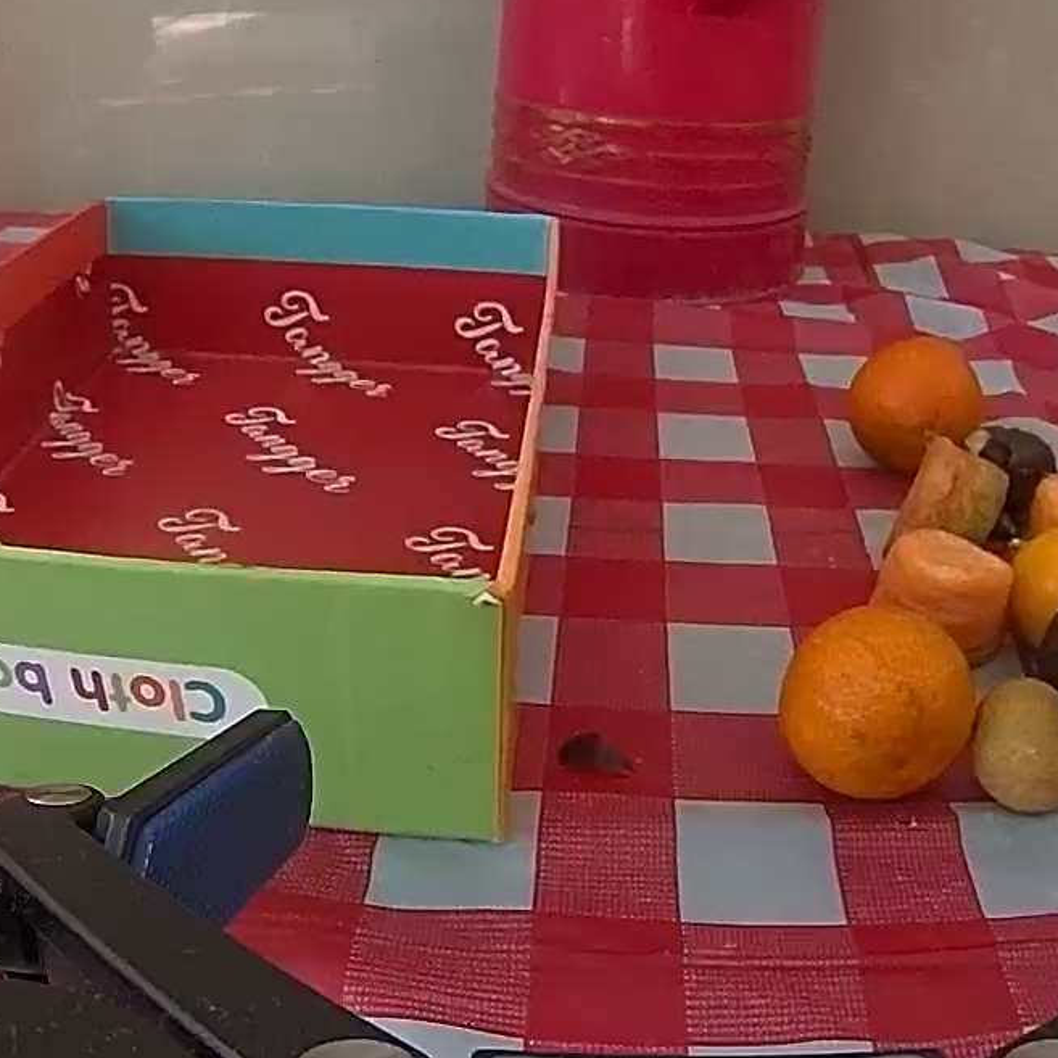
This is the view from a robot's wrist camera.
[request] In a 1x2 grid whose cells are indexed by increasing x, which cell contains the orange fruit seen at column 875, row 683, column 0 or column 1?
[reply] column 1
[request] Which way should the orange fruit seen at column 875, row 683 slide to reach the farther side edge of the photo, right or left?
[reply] left
